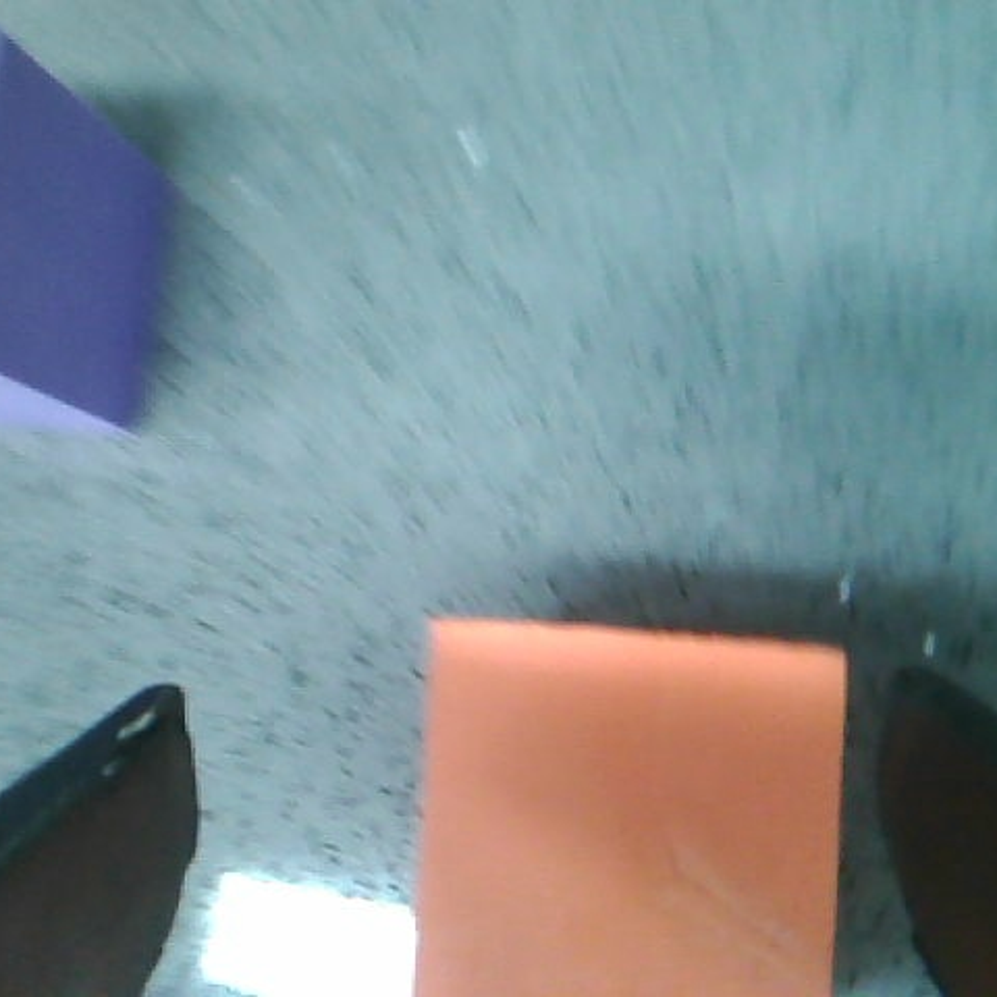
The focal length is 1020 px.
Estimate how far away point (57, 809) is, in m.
0.086
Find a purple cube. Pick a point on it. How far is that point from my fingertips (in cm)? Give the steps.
Where the fingertips would meet: at (559, 755), depth ≈ 11.7 cm
Purple cube: at (21, 217), depth ≈ 19.0 cm
Ahead = object depth − fingertip depth = 19.0 − 11.7 = 7.3 cm
Right of the fingertips ≈ -9.7 cm
Down from the fingertips ≈ -7.9 cm
Straight-line distance = √(ahead² + right² + down²) = √(7.3² + (-9.7)² + (-7.9)²) = 14.5 cm
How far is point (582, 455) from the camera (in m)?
0.216
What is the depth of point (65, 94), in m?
0.199
